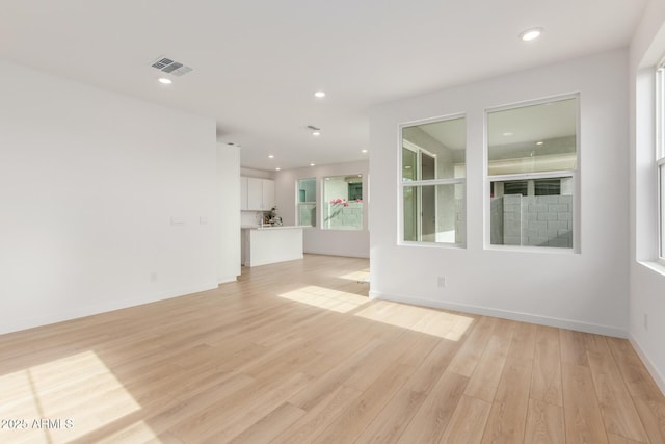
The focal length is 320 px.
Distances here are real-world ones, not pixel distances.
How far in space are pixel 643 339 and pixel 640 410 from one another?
0.91m

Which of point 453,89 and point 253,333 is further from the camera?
point 453,89

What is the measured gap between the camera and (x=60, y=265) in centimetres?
354

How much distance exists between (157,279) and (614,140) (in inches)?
216

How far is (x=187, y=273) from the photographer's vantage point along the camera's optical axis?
4789 millimetres

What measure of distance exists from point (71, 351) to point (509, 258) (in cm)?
429

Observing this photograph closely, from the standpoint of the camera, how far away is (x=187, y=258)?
4793 mm

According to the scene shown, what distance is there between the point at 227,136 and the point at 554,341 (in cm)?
589

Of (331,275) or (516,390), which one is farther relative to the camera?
(331,275)

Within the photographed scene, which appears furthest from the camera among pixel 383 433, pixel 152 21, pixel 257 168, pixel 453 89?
pixel 257 168

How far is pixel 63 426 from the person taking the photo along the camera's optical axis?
1759 mm

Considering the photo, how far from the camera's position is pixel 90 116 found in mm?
3766

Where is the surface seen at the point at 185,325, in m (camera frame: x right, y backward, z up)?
(-1.55, -3.37, -1.10)

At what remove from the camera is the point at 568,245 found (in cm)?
325

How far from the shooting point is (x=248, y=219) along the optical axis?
9.79 metres

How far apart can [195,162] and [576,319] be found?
5.18m

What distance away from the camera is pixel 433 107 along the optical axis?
3.96 m

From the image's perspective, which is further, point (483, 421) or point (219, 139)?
point (219, 139)

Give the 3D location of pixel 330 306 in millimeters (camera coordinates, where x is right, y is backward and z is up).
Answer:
(-20, -4105, -1082)

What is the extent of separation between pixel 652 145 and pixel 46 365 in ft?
16.8

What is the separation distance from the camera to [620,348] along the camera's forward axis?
8.95 feet

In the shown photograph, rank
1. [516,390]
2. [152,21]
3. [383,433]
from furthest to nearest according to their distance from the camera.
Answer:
[152,21] > [516,390] > [383,433]

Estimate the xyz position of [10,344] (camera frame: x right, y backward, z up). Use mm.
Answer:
(-2908, -2887, -1109)
